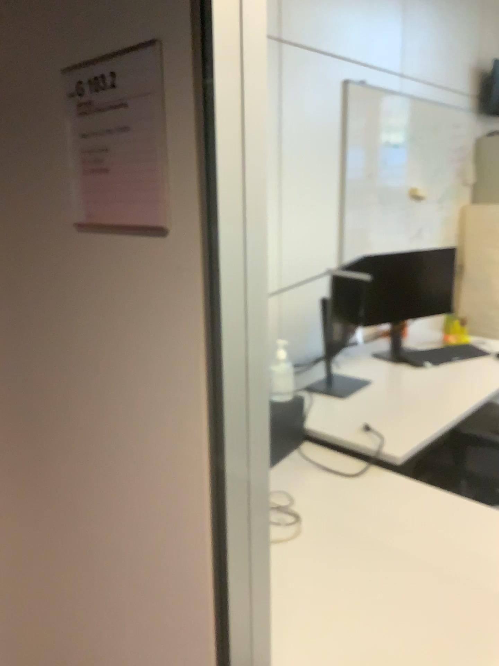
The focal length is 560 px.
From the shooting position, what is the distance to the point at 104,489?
0.92m

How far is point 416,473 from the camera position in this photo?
2.03m

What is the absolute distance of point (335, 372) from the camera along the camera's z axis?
8.21 ft

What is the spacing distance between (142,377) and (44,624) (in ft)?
2.27

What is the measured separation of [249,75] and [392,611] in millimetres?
1013

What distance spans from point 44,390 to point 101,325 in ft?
0.81

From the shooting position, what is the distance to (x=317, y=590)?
3.84 ft

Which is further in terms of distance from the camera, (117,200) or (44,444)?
(44,444)

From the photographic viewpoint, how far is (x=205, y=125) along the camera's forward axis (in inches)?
24.8

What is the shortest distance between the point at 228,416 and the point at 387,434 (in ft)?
4.13

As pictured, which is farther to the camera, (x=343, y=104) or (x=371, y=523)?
(x=343, y=104)

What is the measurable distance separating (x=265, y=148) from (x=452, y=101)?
1.46 m

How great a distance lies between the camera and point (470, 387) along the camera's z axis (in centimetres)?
213

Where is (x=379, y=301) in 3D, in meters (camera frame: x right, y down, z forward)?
(0.53, -0.10, 2.26)

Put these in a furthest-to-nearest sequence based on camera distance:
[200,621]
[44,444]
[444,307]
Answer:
1. [444,307]
2. [44,444]
3. [200,621]

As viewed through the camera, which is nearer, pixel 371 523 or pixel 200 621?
pixel 200 621

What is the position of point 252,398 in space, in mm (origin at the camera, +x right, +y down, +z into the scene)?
(5, 93, 726)

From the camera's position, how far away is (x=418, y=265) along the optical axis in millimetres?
2098

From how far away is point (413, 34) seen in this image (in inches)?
77.6

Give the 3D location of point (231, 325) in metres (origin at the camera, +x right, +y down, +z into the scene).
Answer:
(-0.02, 0.00, 0.69)

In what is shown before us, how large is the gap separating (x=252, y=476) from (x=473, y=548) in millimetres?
811

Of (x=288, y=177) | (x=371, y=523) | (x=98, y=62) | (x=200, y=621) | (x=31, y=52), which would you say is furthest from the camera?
(x=288, y=177)

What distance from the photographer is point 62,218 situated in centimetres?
87
